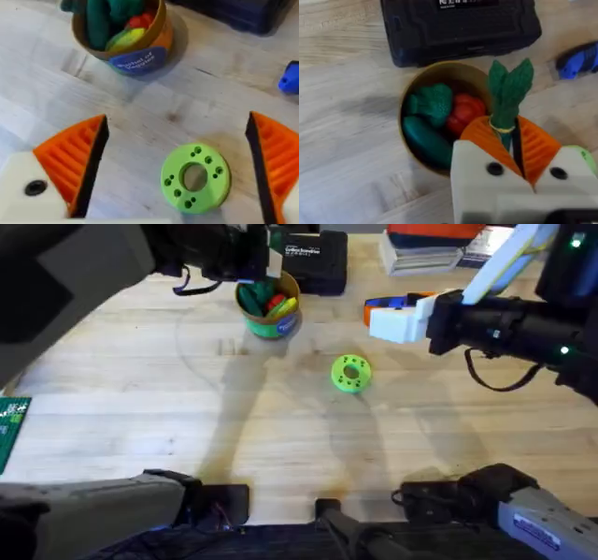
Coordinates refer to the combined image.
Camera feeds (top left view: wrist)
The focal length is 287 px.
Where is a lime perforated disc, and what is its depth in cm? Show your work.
Pixel: (195, 178)
Edges: (195, 143), (195, 213)
Size in pixels = 213 - 143 = 70 px
True size ≈ 8.7 cm
Distance from the camera = focal length * true size / size in pixels = 287 * 8.7 / 70 = 35.7 cm
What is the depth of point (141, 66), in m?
0.422
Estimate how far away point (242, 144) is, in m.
0.380
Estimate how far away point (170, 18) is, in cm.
48.8
